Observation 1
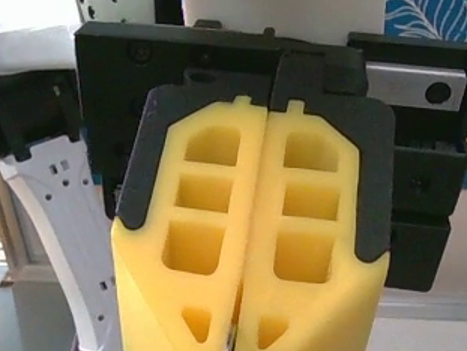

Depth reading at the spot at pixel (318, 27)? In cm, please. roughly 15.4 centimeters
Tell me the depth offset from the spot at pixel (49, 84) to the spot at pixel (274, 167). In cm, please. roughly -35.4 centimeters
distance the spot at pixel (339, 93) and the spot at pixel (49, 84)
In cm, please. roughly 38.5 centimeters
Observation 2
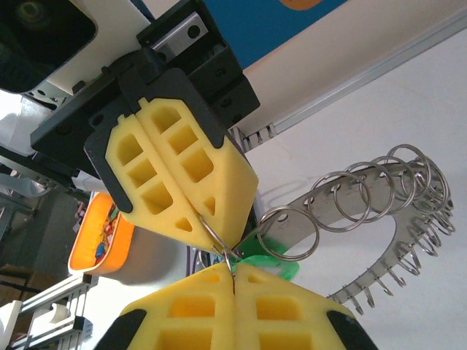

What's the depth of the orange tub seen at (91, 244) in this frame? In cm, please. roughly 78.8 centimeters
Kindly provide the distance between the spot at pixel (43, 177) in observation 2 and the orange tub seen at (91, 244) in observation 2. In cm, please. roughly 44.5 centimeters
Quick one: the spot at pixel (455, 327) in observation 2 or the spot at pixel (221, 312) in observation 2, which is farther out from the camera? the spot at pixel (455, 327) in observation 2
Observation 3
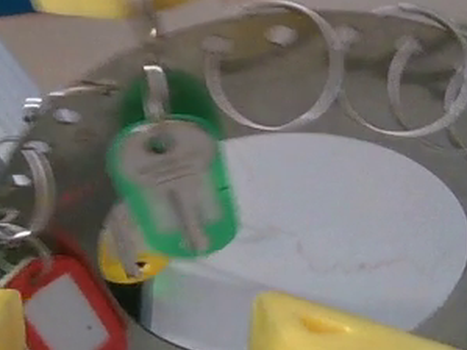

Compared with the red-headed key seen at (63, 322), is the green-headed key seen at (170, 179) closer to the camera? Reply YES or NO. YES
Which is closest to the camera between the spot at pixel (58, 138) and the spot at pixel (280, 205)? the spot at pixel (58, 138)
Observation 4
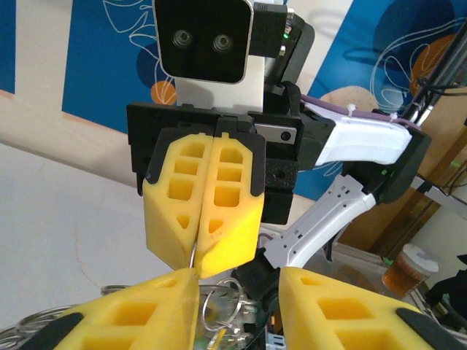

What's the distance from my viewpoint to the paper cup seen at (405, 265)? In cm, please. roughly 74.0 centimeters
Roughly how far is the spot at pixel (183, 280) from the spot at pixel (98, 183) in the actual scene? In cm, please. roughly 72.2 centimeters
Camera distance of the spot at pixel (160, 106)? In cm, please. roughly 15.7 centimeters
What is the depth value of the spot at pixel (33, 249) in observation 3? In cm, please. roughly 13.7 centimeters
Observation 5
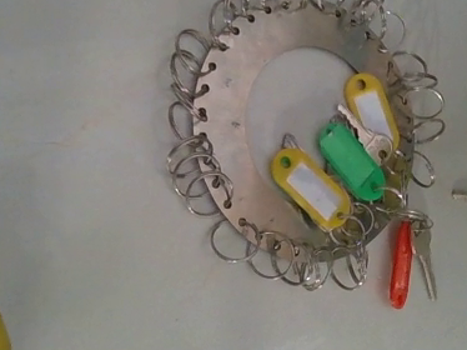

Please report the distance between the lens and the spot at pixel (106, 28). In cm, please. roughly 21.3 centimeters
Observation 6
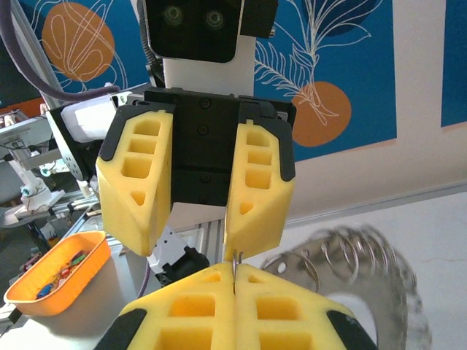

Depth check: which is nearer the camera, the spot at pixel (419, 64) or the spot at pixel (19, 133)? the spot at pixel (419, 64)
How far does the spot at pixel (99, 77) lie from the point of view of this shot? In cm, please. roughly 67.5 centimeters
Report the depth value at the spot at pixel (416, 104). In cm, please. roughly 69.3 centimeters
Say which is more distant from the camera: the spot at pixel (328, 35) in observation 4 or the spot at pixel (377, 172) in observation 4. the spot at pixel (328, 35) in observation 4
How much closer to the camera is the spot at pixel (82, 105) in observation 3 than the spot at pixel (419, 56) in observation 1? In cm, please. 3.4 centimeters
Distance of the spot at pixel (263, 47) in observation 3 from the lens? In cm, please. roughly 10.9 centimeters
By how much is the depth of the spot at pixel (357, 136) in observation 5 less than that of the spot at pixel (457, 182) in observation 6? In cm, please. 47.5 centimeters
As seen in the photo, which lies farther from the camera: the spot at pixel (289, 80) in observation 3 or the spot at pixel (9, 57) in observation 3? the spot at pixel (9, 57) in observation 3
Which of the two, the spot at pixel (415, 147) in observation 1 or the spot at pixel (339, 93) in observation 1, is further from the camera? the spot at pixel (415, 147) in observation 1
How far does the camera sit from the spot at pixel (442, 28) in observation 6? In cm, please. roughly 62.0 centimeters
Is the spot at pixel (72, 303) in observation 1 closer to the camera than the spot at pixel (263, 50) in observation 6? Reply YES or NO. YES
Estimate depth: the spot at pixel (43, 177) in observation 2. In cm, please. roughly 40.4 centimeters
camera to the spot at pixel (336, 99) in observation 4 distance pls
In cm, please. roughly 66.9 centimeters
